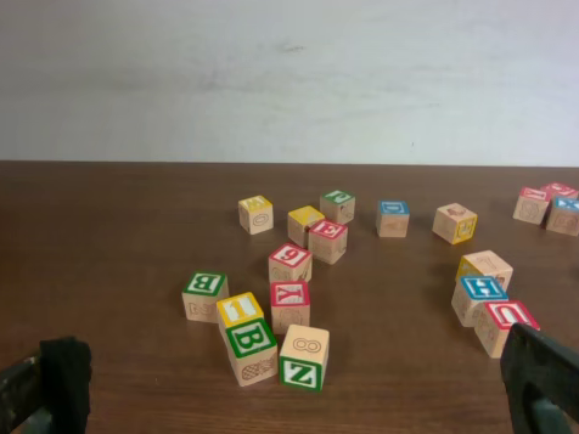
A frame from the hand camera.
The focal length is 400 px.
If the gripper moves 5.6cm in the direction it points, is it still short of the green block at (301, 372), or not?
yes
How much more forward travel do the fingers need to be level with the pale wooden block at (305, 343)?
13.6cm
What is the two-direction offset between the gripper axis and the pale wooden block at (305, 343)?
1.6cm right, 12.7cm down
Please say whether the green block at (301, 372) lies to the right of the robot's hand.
yes
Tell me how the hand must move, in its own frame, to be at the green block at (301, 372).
1.2cm right, 14.2cm down, 12.4cm forward
